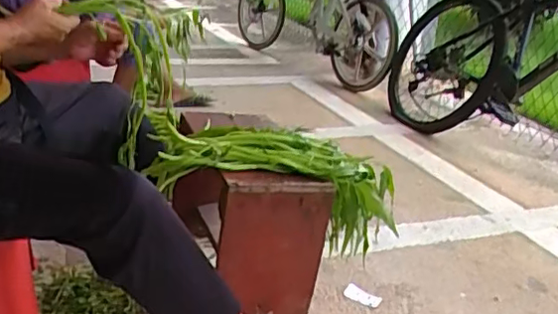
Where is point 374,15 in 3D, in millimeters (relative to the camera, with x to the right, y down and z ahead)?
(364, -537, 2238)

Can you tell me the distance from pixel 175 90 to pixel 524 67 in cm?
112.0

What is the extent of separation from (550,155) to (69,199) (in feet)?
5.284

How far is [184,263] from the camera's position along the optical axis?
0.900 m

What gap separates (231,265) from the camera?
1063 mm

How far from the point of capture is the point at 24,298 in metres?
0.948

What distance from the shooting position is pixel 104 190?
2.675 ft

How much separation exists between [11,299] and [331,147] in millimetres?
597

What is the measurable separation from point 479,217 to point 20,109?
1.147 m

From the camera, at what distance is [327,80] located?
7.397 feet

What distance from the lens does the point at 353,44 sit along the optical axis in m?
2.288

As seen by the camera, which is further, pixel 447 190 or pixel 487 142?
pixel 487 142

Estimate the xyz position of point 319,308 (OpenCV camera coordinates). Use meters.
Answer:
(0.082, 0.309, 1.202)

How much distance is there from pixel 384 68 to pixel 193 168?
4.777ft

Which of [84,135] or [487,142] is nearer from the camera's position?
[84,135]

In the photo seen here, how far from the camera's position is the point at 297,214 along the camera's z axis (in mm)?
1022

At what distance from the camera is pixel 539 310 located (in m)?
1.228

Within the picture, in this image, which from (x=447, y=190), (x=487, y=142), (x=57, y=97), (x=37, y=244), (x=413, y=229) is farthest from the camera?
(x=487, y=142)

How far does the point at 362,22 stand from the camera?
2.256 m

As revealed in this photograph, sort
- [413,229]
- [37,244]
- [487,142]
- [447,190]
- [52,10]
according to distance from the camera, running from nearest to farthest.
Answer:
[52,10], [37,244], [413,229], [447,190], [487,142]

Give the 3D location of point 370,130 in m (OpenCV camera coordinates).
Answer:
(0.304, -0.087, 1.951)

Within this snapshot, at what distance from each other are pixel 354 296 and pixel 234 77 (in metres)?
1.147

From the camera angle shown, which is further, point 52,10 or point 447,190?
point 447,190
